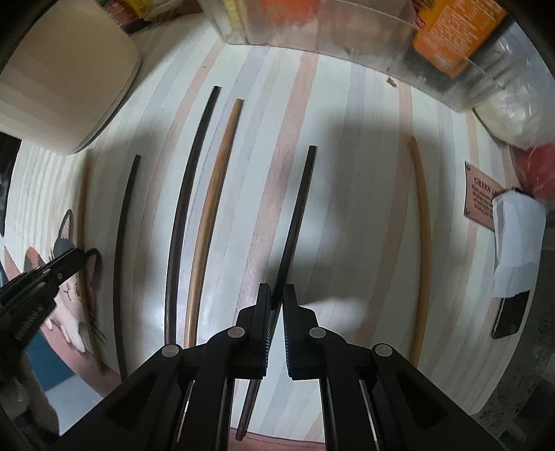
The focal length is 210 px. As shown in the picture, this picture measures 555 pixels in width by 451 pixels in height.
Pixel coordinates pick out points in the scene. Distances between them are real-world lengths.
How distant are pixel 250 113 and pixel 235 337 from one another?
12.5 centimetres

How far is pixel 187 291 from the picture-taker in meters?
0.123

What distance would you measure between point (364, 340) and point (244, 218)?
0.108 m

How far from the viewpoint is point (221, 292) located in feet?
0.400

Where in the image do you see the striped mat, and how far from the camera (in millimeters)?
(347,243), 117 millimeters

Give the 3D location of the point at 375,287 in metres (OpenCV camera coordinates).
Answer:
(0.059, 0.031, 0.117)

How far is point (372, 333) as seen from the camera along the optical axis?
117 mm

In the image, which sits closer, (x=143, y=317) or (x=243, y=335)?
(x=243, y=335)

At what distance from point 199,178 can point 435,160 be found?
159 millimetres

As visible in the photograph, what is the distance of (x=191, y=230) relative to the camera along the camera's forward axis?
0.402 ft

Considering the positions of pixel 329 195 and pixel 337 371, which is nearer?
pixel 337 371

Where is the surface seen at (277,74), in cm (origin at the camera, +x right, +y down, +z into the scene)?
(0.0, -11.1, 11.8)

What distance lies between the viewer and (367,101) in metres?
0.115

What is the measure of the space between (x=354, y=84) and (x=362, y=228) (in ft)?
0.334

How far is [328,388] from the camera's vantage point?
0.170 feet

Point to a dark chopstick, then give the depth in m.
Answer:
(295, 222), 0.119 m

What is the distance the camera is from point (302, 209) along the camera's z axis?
11.9cm

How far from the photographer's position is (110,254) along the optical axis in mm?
127
